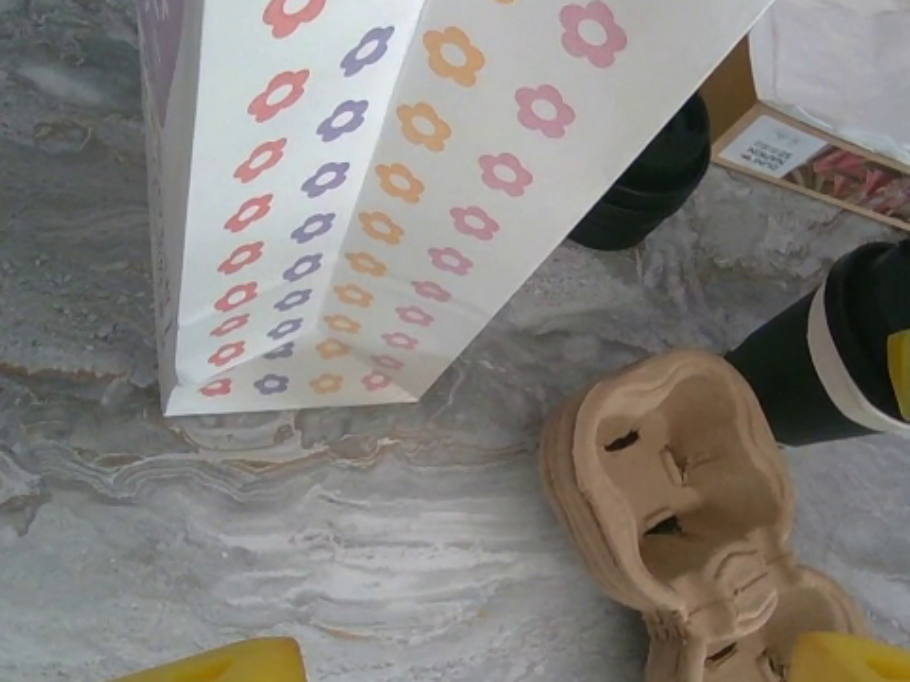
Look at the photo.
Q1. Coming at the carrier seen at [695, 531] from the side opposite the gripper: is that from the right or left in the image?
A1. Right.

Q2. Would shoving the carrier seen at [695, 531] leftward bring it closer to the middle of the picture?
A2. Yes.

